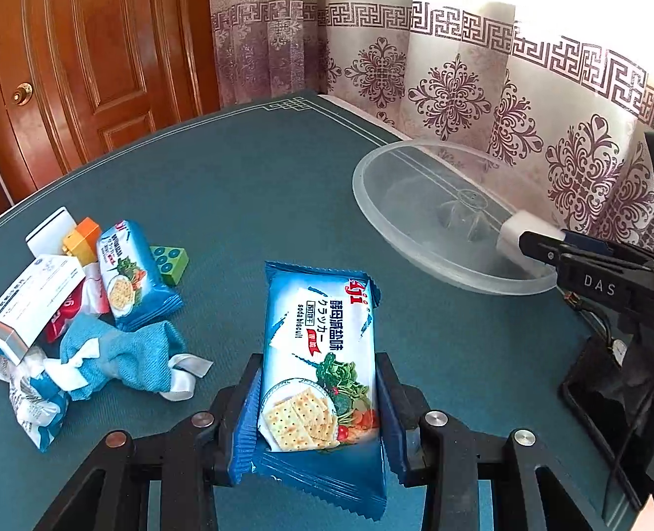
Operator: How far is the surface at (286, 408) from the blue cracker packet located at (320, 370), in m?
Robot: 0.02 metres
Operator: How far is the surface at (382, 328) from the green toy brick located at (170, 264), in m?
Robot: 0.17 metres
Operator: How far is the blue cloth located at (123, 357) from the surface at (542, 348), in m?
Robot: 0.29 metres
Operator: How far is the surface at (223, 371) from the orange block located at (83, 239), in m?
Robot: 0.19 metres
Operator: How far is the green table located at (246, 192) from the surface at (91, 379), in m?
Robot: 0.23 metres
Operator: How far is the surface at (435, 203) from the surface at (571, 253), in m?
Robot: 0.17 metres
